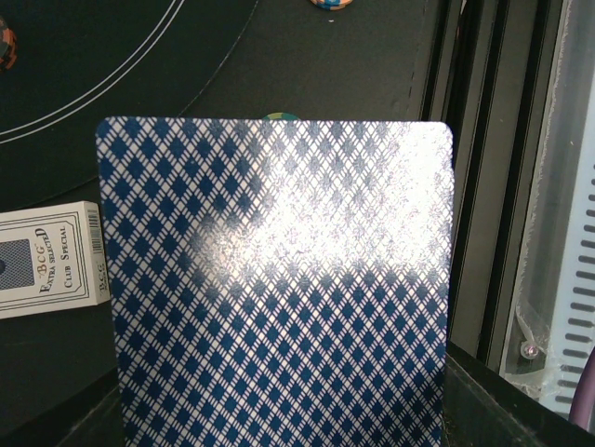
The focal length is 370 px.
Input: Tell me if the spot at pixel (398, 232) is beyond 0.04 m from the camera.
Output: Yes.
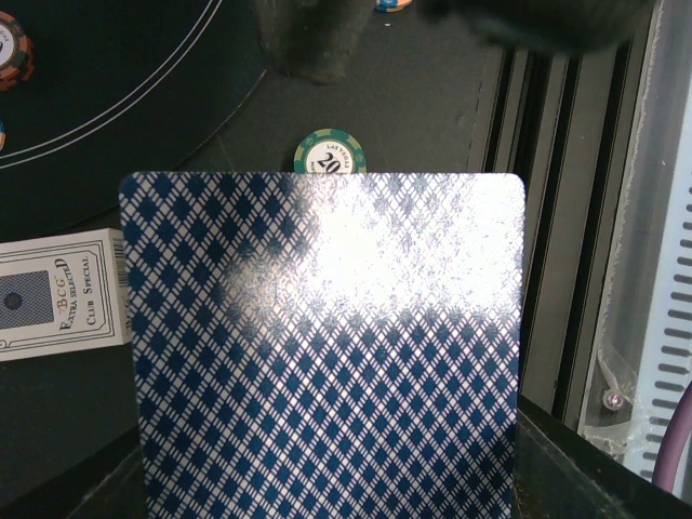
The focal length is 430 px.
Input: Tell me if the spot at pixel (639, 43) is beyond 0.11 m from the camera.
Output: Yes.
